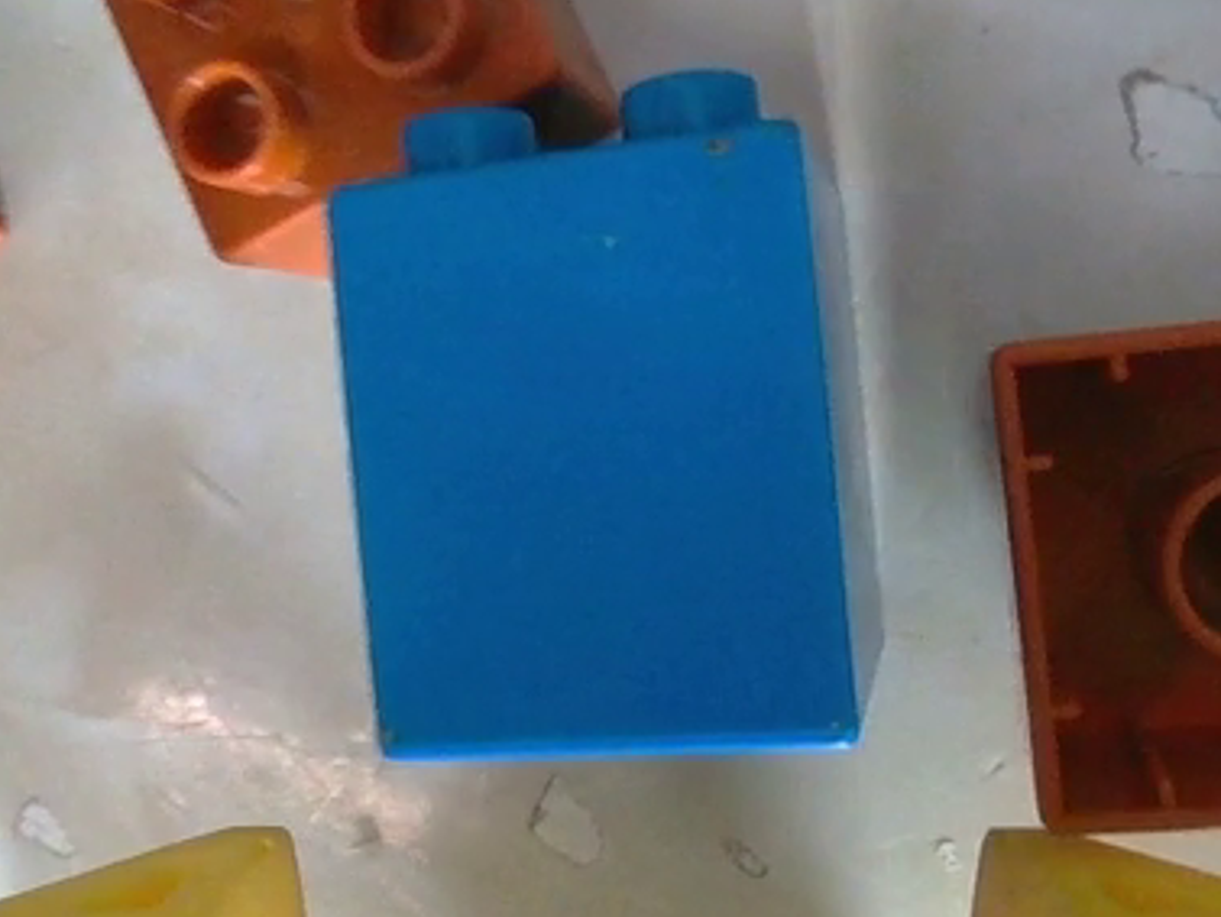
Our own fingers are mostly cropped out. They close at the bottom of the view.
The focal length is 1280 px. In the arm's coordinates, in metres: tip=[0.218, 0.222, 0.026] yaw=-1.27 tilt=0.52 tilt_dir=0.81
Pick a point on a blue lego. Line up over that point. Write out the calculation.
Blue lego: pixel (597, 452)
Going straight down, the gripper lands at: (695, 816)
Offset right in the picture ≈ 0.001 m
Offset up in the picture ≈ 0.033 m
Picture right, in the arm's axes = (cos(yaw), sin(yaw)) = (cos(-1.27), sin(-1.27)) = (0.296, -0.955)
Picture up, in the arm's axes = (-sin(yaw), cos(yaw)) = (0.955, 0.296)
Move = offset right × picture right + offset up × picture up = 0.001 × (0.296, -0.955) + 0.033 × (0.955, 0.296) = (0.032, 0.009) m
New position = tip + move = (0.218, 0.222) + (0.032, 0.009) = (0.250, 0.231) m
Distance to move = √(0.032² + 0.009²) = 0.033 m
Lined up before moving (within 0.02 m)? 0.033 ≥ 0.02, so no
